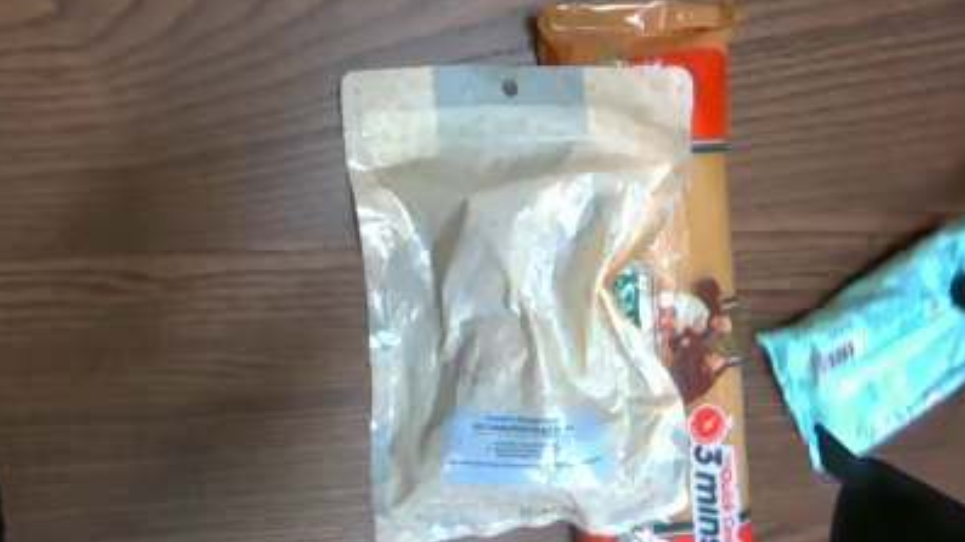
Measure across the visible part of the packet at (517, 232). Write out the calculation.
True size ≈ 22.0 cm
Opposite edges: (517, 69), (517, 526)
Size in pixels = 526 - 69 = 457 px
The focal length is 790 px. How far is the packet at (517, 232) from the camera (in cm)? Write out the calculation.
Depth = focal length · true size / size in pixels = 790 · 22.0 / 457 = 38.0 cm
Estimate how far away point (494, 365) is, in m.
0.356
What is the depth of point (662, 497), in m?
0.368
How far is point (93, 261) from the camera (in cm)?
37.0
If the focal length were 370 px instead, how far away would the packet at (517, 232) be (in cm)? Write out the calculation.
Depth = focal length · true size / size in pixels = 370 · 22.0 / 457 = 17.8 cm
